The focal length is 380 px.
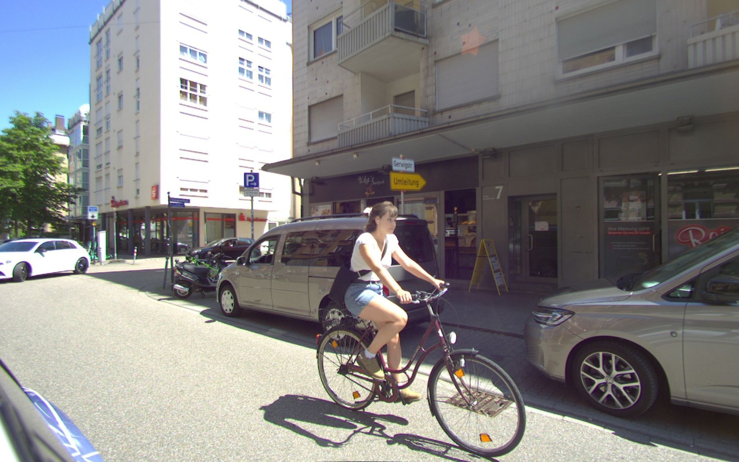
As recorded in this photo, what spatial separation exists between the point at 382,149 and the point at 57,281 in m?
12.1

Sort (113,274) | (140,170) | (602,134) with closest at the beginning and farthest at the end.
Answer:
(602,134), (113,274), (140,170)

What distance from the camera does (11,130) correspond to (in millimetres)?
36226

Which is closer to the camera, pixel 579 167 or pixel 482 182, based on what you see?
pixel 579 167

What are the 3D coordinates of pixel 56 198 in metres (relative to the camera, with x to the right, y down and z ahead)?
(-28.55, -2.79, 35.65)

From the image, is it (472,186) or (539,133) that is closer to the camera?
(539,133)

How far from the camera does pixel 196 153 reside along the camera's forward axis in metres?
24.3

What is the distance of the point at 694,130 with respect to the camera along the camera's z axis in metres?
6.94

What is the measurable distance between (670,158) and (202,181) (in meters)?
23.7

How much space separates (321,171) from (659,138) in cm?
884

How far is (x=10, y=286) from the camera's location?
1163cm

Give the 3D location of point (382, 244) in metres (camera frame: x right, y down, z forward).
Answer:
(0.16, 0.12, 3.26)

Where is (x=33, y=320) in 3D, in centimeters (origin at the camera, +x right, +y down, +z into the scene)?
(-596, 159, 693)

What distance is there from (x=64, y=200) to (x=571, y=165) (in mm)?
43061

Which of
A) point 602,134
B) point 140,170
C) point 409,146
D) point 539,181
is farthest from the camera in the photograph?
point 140,170

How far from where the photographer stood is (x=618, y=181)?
771 centimetres

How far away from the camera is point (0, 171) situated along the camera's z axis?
114 ft

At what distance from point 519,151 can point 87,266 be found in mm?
16503

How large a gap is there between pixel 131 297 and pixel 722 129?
13083 millimetres

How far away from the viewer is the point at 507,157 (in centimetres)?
915

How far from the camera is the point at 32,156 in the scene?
34900 mm

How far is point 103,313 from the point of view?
7.60 m

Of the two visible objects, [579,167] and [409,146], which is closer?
[579,167]
